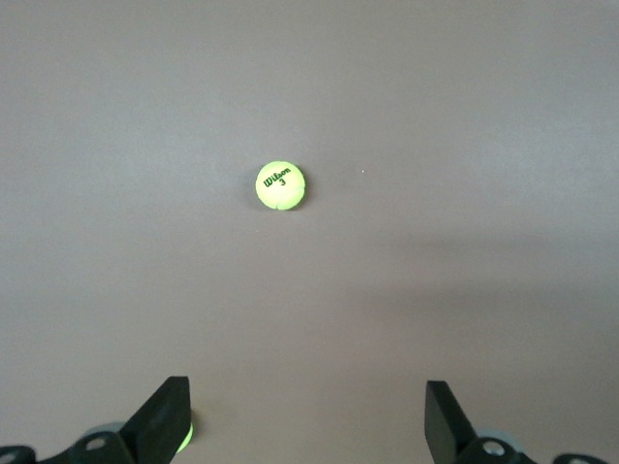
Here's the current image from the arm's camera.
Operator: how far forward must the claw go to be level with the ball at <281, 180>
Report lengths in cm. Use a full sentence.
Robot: In the pointing direction, the distance still to close between the jaws and the ball at <281, 180> is 39cm.
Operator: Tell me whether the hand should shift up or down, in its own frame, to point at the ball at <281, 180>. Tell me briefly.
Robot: The gripper should go up.
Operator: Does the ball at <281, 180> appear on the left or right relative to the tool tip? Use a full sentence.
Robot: The lateral correction needed for the ball at <281, 180> is to the left.
